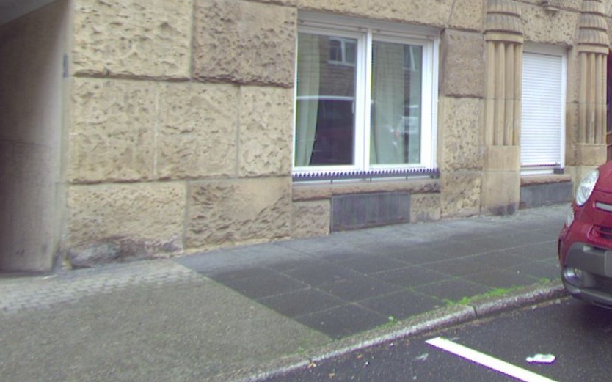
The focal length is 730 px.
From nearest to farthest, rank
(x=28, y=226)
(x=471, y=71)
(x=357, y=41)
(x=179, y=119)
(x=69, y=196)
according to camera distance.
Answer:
(x=69, y=196) < (x=179, y=119) < (x=28, y=226) < (x=357, y=41) < (x=471, y=71)

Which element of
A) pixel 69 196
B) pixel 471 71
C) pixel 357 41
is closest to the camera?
pixel 69 196

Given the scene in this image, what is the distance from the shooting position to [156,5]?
6.40m

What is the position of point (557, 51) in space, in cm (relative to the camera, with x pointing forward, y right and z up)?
(954, 345, 182)

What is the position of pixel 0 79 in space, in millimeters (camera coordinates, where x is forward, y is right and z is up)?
(8340, -3246, 1182)

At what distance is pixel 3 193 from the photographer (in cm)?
812

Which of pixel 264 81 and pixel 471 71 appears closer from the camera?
pixel 264 81

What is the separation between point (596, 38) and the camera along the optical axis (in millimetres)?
9496

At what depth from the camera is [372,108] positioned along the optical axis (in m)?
8.59

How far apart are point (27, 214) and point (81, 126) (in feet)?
5.01

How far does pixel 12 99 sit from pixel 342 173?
342 cm

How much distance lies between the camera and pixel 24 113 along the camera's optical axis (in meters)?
7.46

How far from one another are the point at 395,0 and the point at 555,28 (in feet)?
9.06

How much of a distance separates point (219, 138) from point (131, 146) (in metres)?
0.80

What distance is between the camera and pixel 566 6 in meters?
9.35

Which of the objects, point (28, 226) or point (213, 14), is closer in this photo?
point (213, 14)

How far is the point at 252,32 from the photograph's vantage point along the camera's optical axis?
6.90 metres

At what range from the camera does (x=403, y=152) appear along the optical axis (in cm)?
888

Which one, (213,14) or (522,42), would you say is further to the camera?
(522,42)

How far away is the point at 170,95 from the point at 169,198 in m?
0.86

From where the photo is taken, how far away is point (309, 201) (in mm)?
7434

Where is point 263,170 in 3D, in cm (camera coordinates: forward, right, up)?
(712, -38, 19)

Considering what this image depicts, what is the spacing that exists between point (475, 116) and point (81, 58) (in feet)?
14.8
